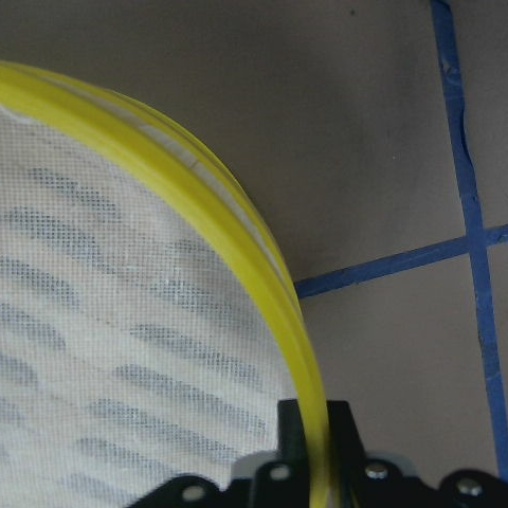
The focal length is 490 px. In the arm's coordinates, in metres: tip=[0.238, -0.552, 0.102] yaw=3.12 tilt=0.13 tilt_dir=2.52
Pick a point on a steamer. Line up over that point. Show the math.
Steamer: at (253, 249)
Where the gripper would land: (276, 325)
Gap right in the picture: about -0.018 m
Gap up in the picture: about 0.066 m
Picture right, in the arm's axes = (cos(yaw), sin(yaw)) = (cos(3.12), sin(3.12)) = (-1.000, 0.022)
Picture up, in the arm's axes = (-sin(yaw), cos(yaw)) = (-0.022, -1.000)
Move = gap right * picture right + gap up * picture up = -0.018 * (-1.000, 0.022) + 0.066 * (-0.022, -1.000) = (0.017, -0.066) m
New position = tip + move = (0.238, -0.552) + (0.017, -0.066) = (0.255, -0.618) m
Length of the move = sqrt(0.017^2 + (-0.066)^2) = 0.068 m
Lined up already (within 0.02 m)? 0.068 >= 0.02, so no
